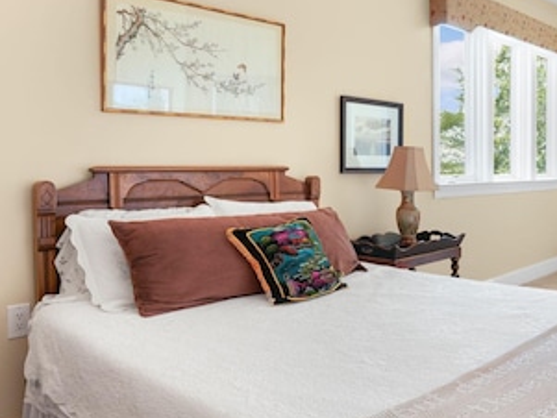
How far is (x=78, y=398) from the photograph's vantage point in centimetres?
180

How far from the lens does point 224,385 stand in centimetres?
135

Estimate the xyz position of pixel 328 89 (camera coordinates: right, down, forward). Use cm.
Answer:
(31, -71, 323)

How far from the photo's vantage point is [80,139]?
2.44 meters

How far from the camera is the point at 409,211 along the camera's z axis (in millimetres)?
3138

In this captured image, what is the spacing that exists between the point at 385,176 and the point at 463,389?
2.11 meters

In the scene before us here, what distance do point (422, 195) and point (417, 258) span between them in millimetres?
805

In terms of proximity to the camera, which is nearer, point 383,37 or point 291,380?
point 291,380

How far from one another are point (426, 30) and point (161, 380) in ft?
10.4

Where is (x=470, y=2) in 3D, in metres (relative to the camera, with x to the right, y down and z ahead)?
(1.43, -1.54, 3.85)

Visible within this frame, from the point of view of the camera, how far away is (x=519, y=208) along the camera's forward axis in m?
4.67

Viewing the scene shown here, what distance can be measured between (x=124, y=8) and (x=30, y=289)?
3.94 ft

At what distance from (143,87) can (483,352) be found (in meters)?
1.83

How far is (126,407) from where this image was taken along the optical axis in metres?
1.54

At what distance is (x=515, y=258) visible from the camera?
465cm

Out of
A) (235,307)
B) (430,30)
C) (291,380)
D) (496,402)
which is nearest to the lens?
(496,402)

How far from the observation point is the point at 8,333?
7.75 feet

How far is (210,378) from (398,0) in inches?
117

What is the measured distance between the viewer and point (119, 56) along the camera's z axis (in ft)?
8.15

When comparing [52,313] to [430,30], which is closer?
[52,313]

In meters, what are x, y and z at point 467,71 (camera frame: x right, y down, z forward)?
(1.51, -1.11, 4.18)

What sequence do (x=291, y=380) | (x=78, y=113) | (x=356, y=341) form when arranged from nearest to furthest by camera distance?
(x=291, y=380), (x=356, y=341), (x=78, y=113)

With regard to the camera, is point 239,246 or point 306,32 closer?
point 239,246
